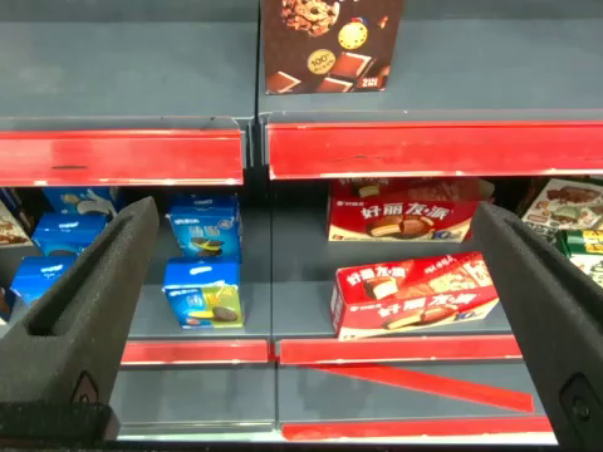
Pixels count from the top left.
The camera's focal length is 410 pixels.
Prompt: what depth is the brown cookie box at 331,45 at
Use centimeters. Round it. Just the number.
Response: 29

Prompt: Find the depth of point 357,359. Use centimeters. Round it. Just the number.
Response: 65

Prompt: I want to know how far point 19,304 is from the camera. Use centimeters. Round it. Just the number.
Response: 61

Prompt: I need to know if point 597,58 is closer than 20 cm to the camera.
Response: no

